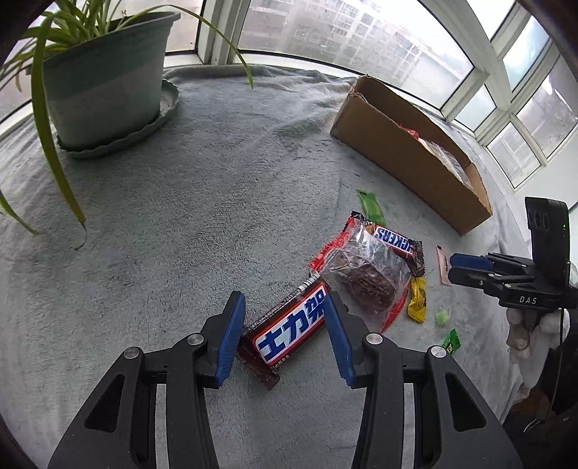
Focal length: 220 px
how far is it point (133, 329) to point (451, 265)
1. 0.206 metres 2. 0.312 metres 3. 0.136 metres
2
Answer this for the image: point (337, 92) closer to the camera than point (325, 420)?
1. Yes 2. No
2
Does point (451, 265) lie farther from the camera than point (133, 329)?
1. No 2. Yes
2
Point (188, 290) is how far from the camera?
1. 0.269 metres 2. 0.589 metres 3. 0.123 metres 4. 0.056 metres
3
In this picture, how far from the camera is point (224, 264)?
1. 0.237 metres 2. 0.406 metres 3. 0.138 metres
3
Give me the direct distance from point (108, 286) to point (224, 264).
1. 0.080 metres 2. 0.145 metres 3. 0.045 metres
1
